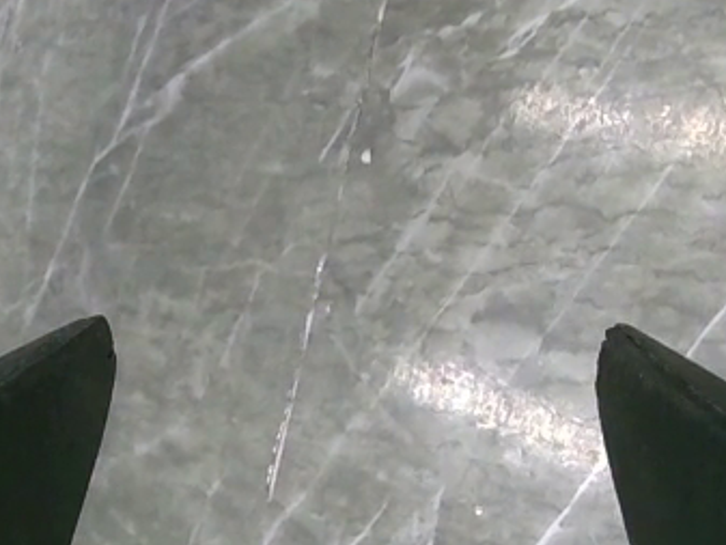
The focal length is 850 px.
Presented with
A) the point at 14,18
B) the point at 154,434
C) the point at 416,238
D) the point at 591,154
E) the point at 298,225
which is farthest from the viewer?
the point at 14,18

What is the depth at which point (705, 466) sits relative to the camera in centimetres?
9.9

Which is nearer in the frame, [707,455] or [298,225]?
[707,455]

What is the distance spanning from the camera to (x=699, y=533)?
101 mm

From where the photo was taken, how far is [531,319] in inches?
11.21

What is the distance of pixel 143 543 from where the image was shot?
0.407 meters

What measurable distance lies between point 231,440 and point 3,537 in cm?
26.4

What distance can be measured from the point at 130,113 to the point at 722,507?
374 mm

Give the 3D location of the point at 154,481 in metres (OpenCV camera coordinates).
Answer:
(-0.098, 0.098, 0.403)

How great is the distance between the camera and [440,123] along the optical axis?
0.307m

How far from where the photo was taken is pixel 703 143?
0.250 m

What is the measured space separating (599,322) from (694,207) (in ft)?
0.152

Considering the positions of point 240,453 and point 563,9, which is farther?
point 240,453

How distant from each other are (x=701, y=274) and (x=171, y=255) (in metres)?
0.241

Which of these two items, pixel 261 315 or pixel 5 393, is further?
pixel 261 315

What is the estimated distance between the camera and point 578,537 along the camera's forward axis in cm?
27.4

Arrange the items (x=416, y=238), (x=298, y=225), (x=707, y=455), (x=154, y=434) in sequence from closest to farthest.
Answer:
(x=707, y=455), (x=416, y=238), (x=298, y=225), (x=154, y=434)

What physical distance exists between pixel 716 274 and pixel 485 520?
115 mm

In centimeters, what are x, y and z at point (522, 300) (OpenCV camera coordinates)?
(5.4, 0.9, 28.7)

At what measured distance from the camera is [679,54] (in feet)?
0.835

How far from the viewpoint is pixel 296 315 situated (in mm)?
349

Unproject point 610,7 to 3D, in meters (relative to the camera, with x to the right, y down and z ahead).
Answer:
(0.080, -0.085, 0.268)

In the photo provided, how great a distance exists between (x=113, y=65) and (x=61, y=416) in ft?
1.096
